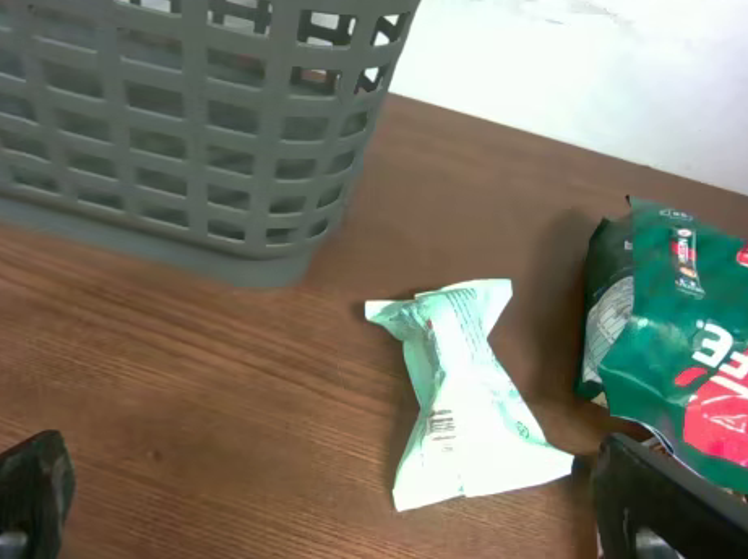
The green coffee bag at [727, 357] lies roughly 26.4 cm from the fingertips.
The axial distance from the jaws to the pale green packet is 12.6 cm.
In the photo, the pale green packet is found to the right of the gripper.
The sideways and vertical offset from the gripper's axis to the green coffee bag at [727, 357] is 20.0 cm to the right and 8.2 cm down.
